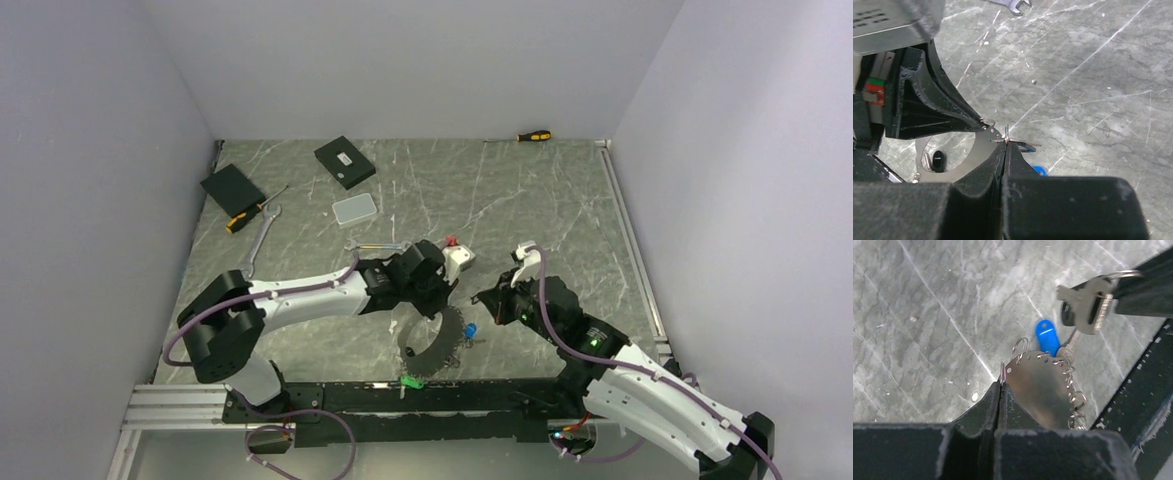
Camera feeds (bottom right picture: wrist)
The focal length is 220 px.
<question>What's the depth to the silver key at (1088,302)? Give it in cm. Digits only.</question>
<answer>10.0</answer>
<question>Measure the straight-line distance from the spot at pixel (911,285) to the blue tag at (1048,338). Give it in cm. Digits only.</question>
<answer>13.8</answer>
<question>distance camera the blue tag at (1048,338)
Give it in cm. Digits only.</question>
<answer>21.9</answer>
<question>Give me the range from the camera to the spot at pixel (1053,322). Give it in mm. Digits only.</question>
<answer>226</answer>
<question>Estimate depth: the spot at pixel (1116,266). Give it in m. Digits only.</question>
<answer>0.231</answer>
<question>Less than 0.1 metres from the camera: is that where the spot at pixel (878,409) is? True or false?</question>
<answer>False</answer>
